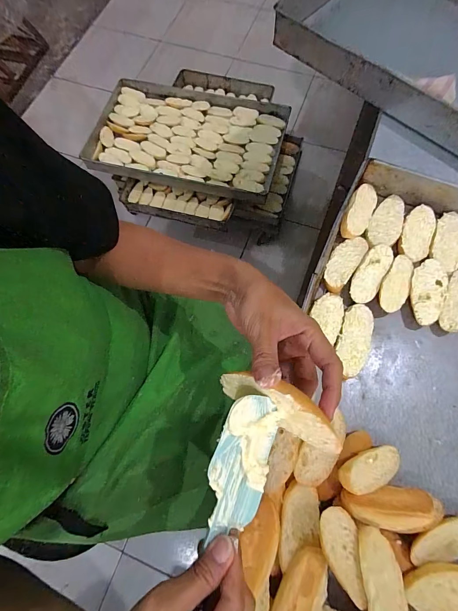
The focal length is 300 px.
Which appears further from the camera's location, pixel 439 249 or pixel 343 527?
pixel 439 249

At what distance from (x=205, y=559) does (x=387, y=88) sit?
666 millimetres

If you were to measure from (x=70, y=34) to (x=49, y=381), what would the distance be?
2.219 metres

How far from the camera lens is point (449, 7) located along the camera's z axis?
0.618 metres

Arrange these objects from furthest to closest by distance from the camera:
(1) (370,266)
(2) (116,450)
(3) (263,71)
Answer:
(3) (263,71) > (1) (370,266) > (2) (116,450)

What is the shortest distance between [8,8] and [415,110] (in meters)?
1.902

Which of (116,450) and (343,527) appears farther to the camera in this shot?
(116,450)

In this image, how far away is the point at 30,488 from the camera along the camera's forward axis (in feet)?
0.679

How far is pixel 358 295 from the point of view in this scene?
0.418 m

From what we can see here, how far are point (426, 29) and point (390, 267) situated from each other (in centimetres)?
62.2

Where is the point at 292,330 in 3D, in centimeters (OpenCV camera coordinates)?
(5.2, 2.1, 24.9)

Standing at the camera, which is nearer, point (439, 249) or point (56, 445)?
point (56, 445)

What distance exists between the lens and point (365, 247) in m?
0.439

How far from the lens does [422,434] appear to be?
1.237ft

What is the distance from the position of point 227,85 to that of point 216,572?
1384 mm

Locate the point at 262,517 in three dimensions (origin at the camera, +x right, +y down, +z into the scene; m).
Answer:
(0.034, 0.217, 0.310)

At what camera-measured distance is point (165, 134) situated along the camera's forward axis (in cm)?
103.3

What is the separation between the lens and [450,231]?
44.2 centimetres

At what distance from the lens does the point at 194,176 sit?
949 millimetres

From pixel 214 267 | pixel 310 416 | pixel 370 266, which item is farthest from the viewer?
pixel 370 266

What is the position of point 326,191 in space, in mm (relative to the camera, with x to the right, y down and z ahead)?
(386, -450, 1197)

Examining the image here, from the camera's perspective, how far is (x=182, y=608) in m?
0.183

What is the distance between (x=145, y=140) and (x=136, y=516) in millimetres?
1063
